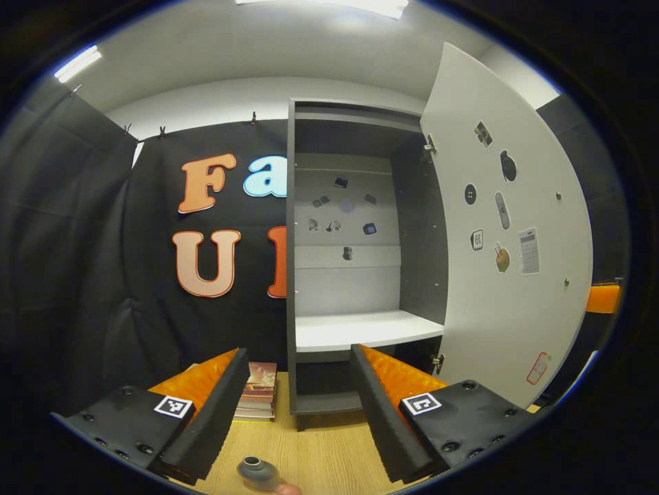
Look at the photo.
Pixel 471,268 or pixel 432,141, farther from camera?
Answer:
pixel 432,141
does the camera sit more than 20 inches from pixel 222,309
Answer:
yes
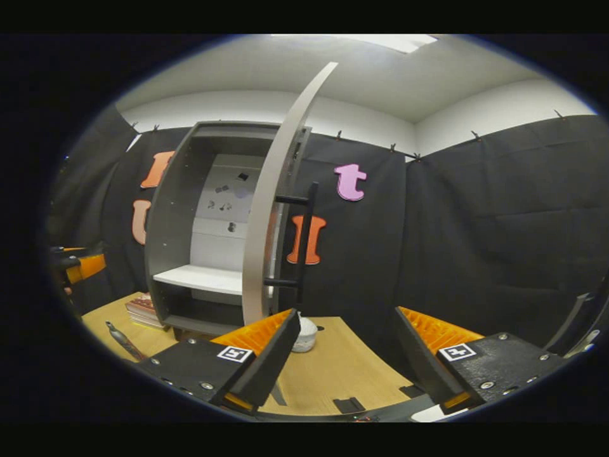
Pixel 439,174 or pixel 320,371, farther from camera?
Answer:
pixel 439,174
does the camera sit more than 3 inches from pixel 290,134
Answer:
yes
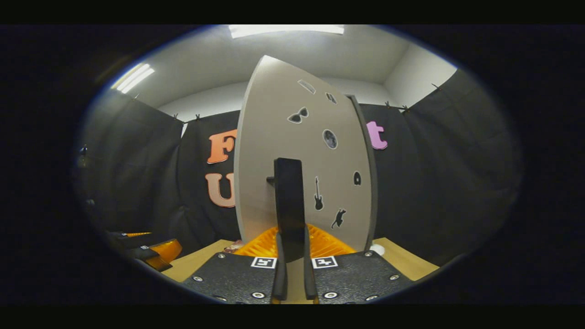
Pixel 213,219 or pixel 188,99, farther from camera?
Answer:
pixel 188,99
does the camera sit more than 84 inches from pixel 221,231
Answer:
no
